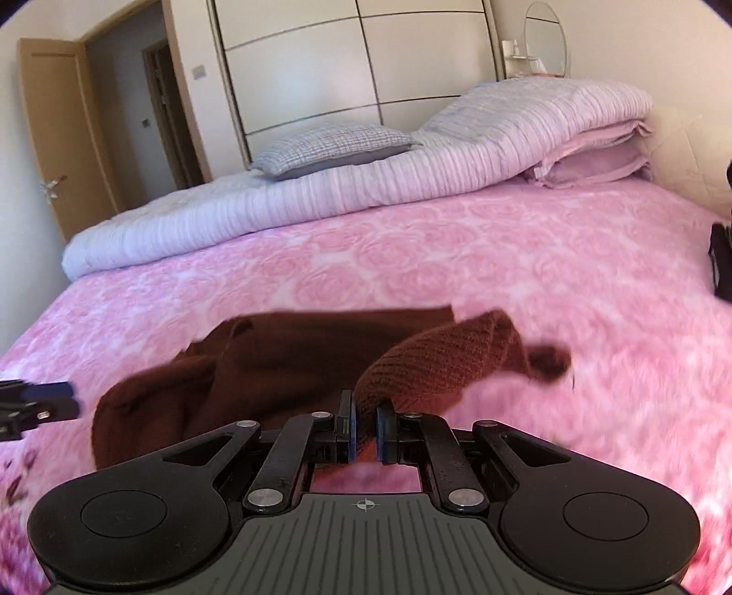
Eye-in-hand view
Input: Compute the depth of the point at [386, 58] in camera coordinates.
(A) 146.3 cm
(B) 711.0 cm
(C) 247.8 cm
(D) 419.8 cm
Output: (A) 146.3 cm
Input: distance from camera to the point at [470, 267]?
(A) 31.3 cm
(B) 51.6 cm
(C) 19.0 cm
Output: (B) 51.6 cm
Input: Which is further off, the point at [648, 358] or the point at [309, 43]?
(A) the point at [309, 43]
(B) the point at [648, 358]
Output: (A) the point at [309, 43]
Input: is the camera less than 100 cm away from the point at [431, 166]
(A) No
(B) Yes
Output: (B) Yes
Input: What is the direct line distance between the point at [386, 58] and the point at [431, 166]?
(A) 133.4 cm
(B) 199.9 cm
Output: (A) 133.4 cm
Input: Is the point at [657, 355] nearer the camera than the point at [596, 183] is?
(A) No
(B) Yes
Output: (B) Yes
Input: What's the as-the-crow-flies distance from the point at [470, 267] to the point at [309, 43]?
(A) 307.3 cm
(B) 173.7 cm
Output: (B) 173.7 cm
